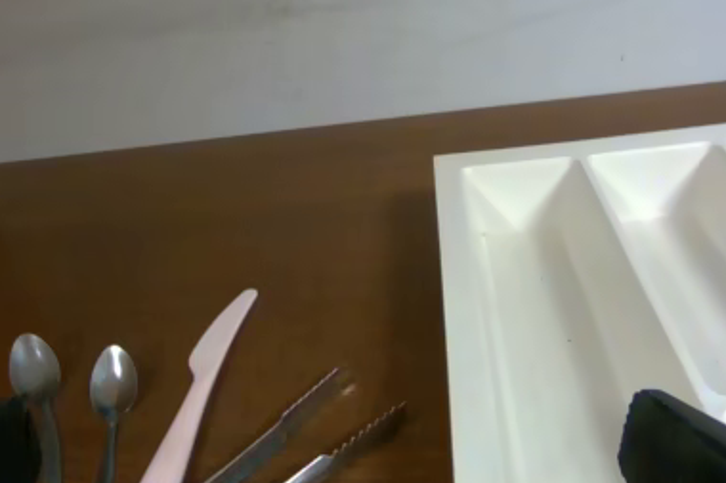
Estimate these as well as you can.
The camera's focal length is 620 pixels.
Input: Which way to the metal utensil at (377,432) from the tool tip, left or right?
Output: Right, judging by the image.
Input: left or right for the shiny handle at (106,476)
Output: Should be left.
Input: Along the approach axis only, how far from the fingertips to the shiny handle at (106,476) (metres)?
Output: Around 0.142 metres to go.
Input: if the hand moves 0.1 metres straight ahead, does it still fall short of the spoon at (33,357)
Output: yep
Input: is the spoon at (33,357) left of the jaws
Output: yep
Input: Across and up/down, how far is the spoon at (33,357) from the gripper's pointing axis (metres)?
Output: You'd move 0.177 metres left and 0.167 metres down.
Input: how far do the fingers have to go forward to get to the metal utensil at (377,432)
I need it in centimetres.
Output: Approximately 14.7 centimetres.
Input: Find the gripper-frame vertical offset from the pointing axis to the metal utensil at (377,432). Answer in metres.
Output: Move the gripper 0.153 metres down.
